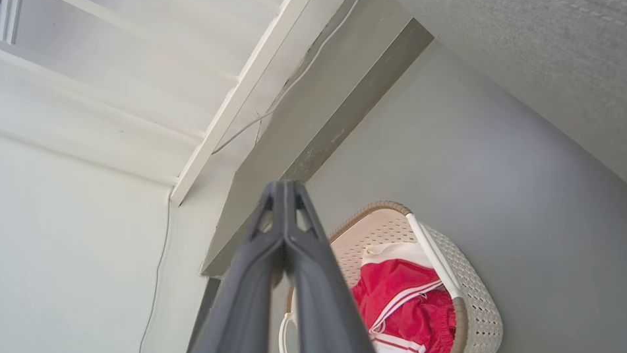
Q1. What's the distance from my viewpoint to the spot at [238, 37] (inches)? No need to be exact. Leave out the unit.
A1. 37

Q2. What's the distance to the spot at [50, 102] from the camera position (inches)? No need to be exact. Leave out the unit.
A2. 31

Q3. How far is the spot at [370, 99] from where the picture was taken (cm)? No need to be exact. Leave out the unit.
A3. 74

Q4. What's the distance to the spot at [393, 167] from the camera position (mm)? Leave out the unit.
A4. 653

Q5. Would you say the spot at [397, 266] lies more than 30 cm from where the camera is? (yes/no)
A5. yes

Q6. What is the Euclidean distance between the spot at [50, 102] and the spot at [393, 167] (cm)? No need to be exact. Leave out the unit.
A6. 90

